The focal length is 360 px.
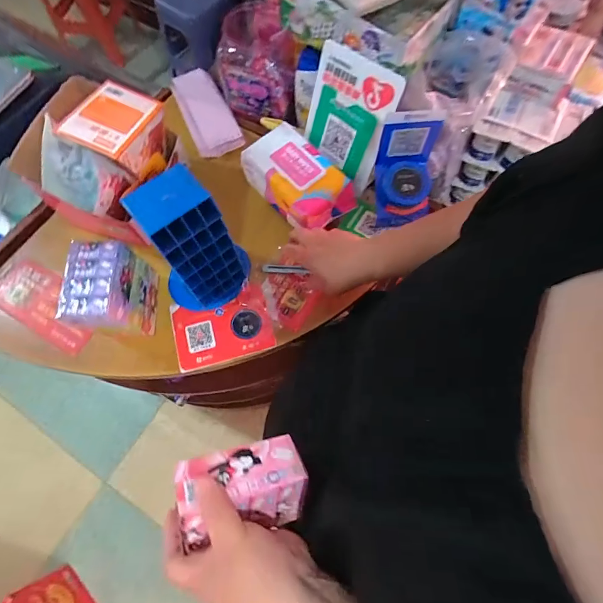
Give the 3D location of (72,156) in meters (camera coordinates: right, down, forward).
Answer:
(-0.351, -0.223, 0.550)

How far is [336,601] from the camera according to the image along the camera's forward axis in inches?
10.64

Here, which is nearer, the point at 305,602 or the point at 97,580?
the point at 305,602

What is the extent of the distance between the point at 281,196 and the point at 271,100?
9.51 inches

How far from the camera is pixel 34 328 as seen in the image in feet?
1.962

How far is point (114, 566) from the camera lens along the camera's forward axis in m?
1.229

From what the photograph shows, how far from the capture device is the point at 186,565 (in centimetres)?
30.0

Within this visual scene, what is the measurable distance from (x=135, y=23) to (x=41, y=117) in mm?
2276

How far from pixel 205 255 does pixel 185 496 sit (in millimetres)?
297

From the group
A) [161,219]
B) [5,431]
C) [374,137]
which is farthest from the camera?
[5,431]

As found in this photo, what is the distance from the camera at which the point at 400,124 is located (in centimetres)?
53.9

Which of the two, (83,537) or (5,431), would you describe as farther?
(5,431)

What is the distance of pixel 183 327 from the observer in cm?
60.0

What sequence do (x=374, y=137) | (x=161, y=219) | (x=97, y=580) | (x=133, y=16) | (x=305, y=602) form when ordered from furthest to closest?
1. (x=133, y=16)
2. (x=97, y=580)
3. (x=374, y=137)
4. (x=161, y=219)
5. (x=305, y=602)

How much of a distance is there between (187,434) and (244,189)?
3.402ft

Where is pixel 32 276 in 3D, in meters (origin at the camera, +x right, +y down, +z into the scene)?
(-0.469, -0.043, 0.626)

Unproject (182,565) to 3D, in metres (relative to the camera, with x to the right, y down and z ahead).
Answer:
(-0.100, 0.221, 0.301)

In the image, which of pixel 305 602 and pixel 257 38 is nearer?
pixel 305 602

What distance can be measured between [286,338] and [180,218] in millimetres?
261

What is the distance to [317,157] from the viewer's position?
62.5cm

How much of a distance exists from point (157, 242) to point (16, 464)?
1.990 m

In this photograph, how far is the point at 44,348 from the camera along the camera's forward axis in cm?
58.4

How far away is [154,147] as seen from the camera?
61.6cm
